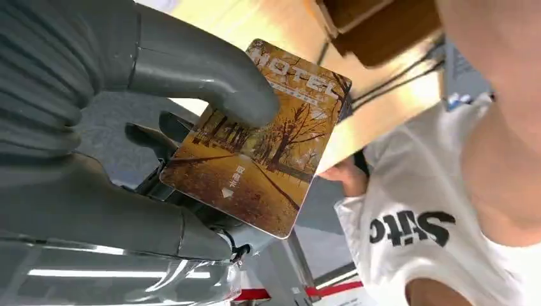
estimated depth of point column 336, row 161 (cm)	62.4
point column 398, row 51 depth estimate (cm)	20.0
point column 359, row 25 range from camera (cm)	21.2
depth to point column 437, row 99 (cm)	53.6
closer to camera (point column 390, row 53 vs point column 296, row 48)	point column 390, row 53
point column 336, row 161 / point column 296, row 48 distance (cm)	33.8
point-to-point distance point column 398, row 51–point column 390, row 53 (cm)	0.5
